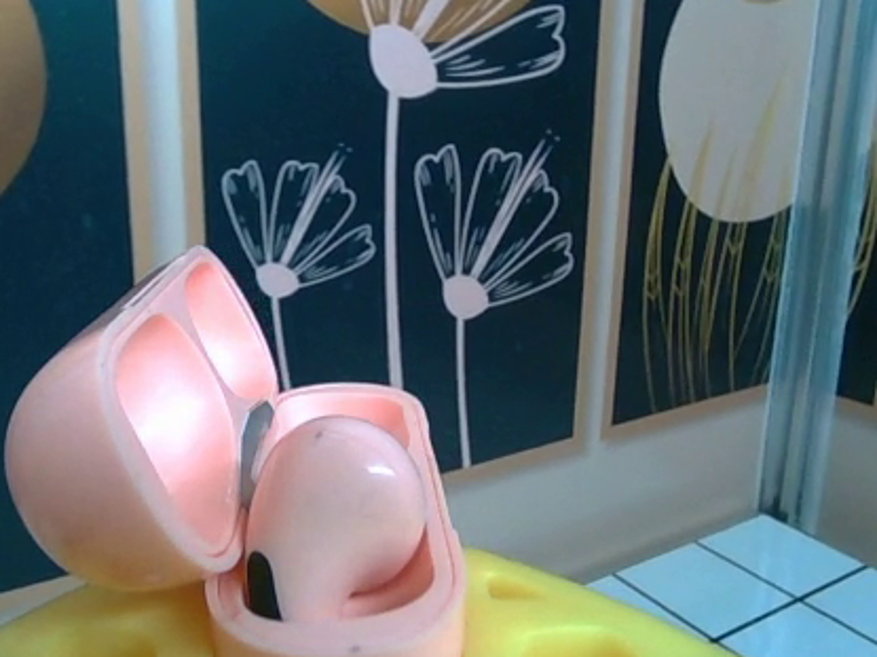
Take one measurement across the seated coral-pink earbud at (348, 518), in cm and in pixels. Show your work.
Actual size ~ 1.5 cm
Endpoints: (248, 518), (425, 518)
Apparent size = 425 - 248 = 177 px
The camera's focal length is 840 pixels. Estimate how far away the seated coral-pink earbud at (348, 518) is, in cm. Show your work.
Depth = focal length * actual size / apparent size = 840 * 1.5 / 177 = 7.1 cm
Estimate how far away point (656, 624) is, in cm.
7.1
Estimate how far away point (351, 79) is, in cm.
52.0
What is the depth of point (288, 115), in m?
0.505
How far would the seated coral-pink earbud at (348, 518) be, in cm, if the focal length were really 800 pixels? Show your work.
Depth = focal length * actual size / apparent size = 800 * 1.5 / 177 = 6.8 cm
